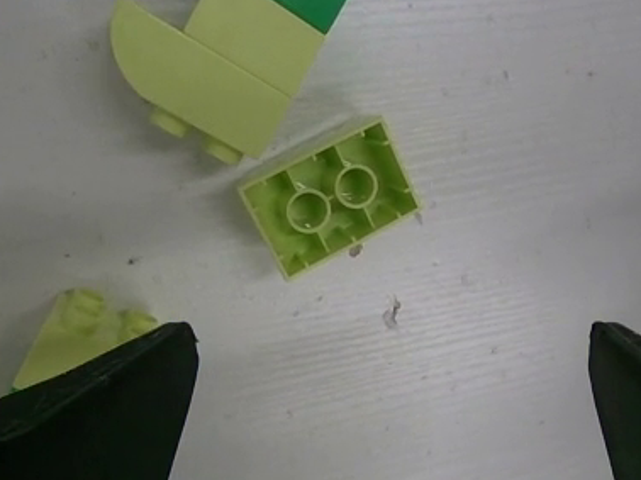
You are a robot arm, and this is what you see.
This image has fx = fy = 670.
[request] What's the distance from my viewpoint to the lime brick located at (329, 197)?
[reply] roughly 20.2 cm
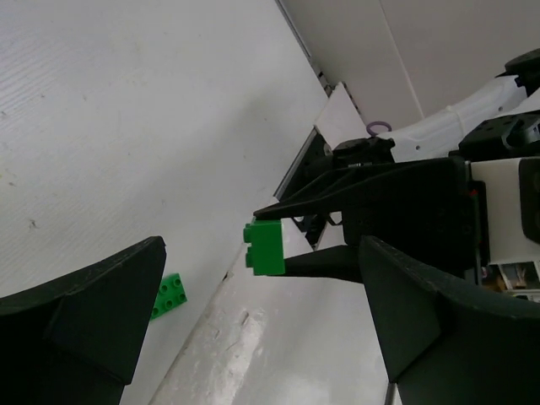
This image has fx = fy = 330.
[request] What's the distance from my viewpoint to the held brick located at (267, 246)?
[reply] roughly 19.7 cm
